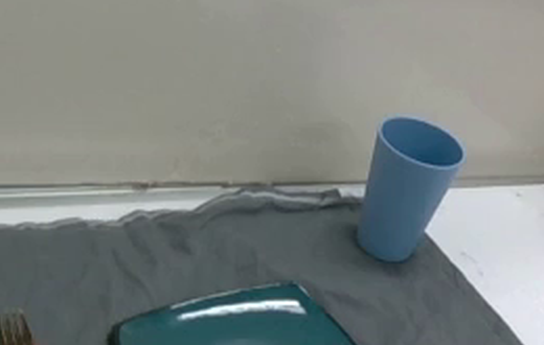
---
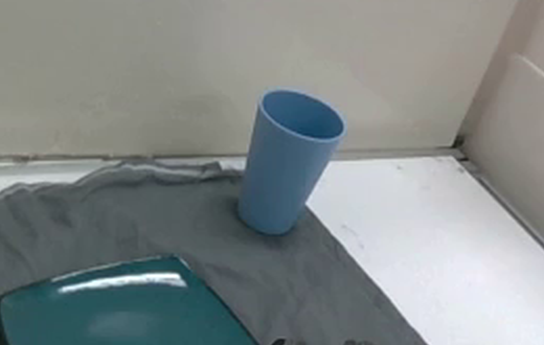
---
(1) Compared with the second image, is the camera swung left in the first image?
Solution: yes
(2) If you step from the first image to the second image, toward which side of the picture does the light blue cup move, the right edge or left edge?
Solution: left edge
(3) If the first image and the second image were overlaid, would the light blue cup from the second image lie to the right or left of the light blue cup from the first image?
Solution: left
